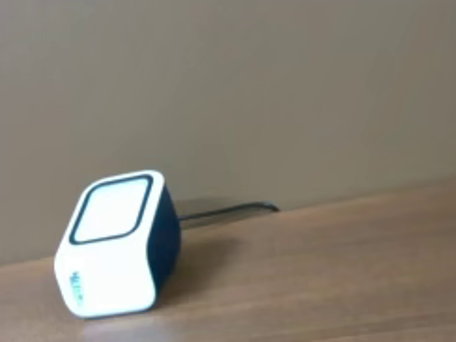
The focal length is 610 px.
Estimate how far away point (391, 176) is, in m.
0.62
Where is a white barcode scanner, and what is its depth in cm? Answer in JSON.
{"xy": [118, 247], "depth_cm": 51.1}
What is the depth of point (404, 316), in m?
0.43
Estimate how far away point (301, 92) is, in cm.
58.9
